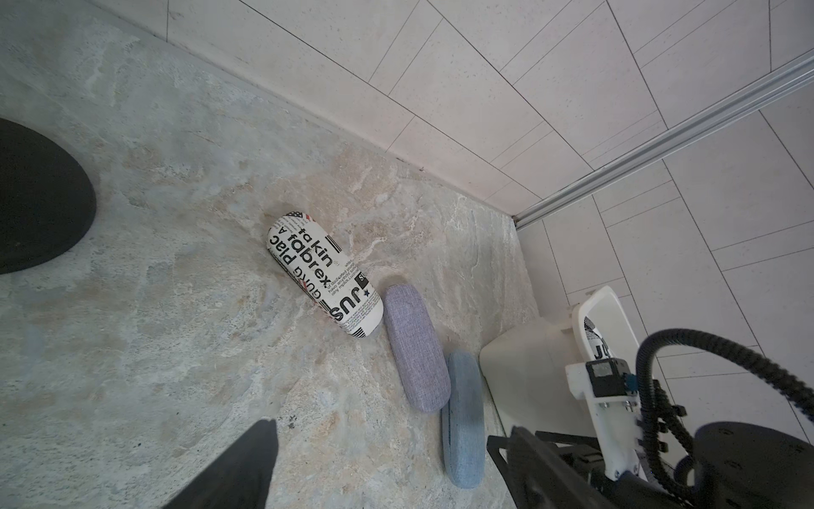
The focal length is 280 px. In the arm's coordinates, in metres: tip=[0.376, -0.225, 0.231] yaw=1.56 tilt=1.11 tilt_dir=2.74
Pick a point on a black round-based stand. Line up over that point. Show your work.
Black round-based stand: at (66, 207)
Spot straight below the gripper: (240, 432)
Offset right in the image ≈ -0.160 m
Offset up in the image ≈ 0.139 m
Image right, in the arm's axes = (cos(yaw), sin(yaw)) = (cos(1.56), sin(1.56)) = (0.011, 1.000)
Image up, in the arm's axes = (-sin(yaw), cos(yaw)) = (-1.000, 0.011)
Move = offset right × image right + offset up × image up = -0.160 × (0.011, 1.000) + 0.139 × (-1.000, 0.011) = (-0.141, -0.158) m
New position = tip + move = (0.376, -0.225) + (-0.141, -0.158) = (0.235, -0.383) m
Distance to move = √((-0.141)² + (-0.158)²) = 0.212 m
Lined up before moving (within 0.02 m)? 0.212 ≥ 0.02, so no
